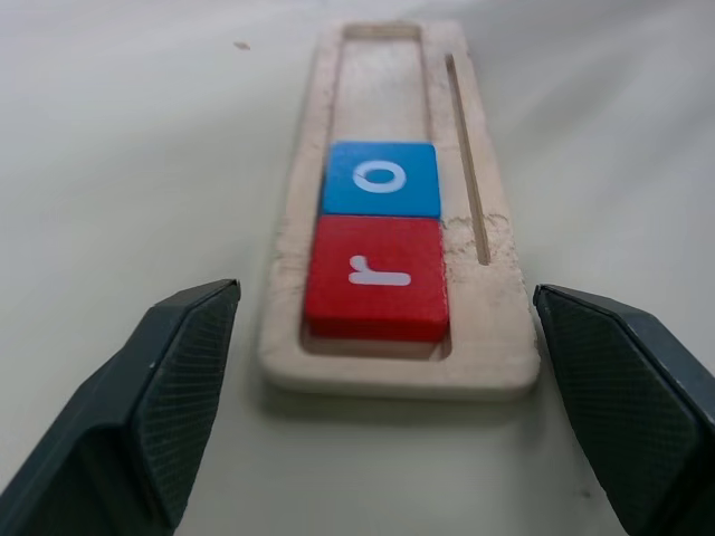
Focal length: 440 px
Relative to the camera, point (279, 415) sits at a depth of 4 inches.
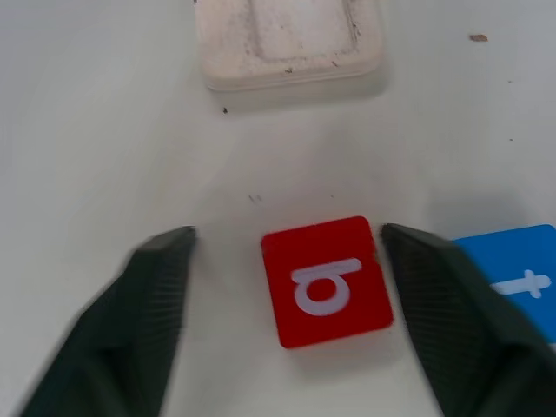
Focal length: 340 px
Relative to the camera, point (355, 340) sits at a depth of 4 inches.
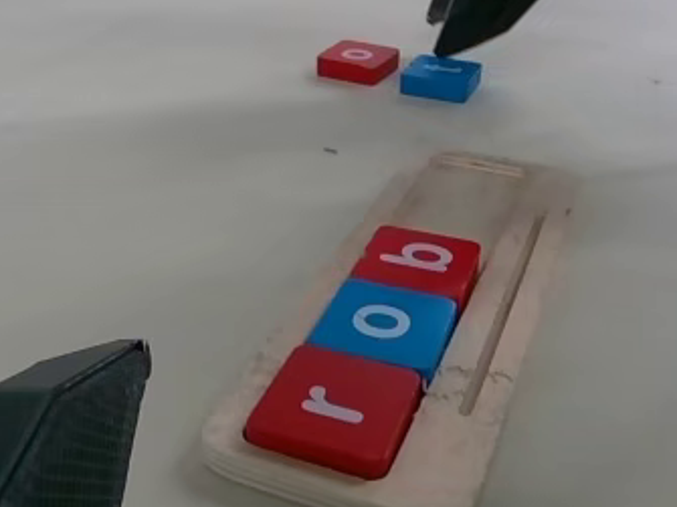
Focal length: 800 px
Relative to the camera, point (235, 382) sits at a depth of 8 inches.
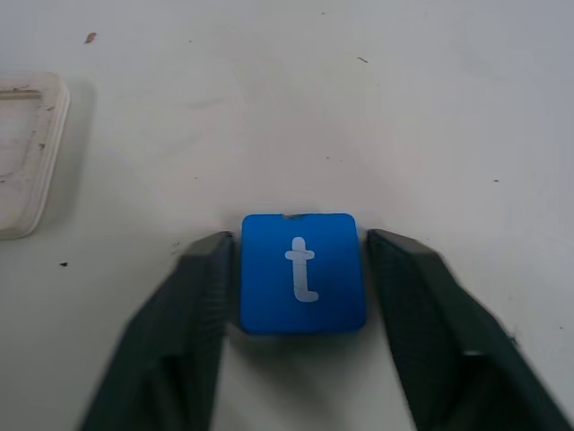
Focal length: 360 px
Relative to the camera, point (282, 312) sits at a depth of 4 inches.
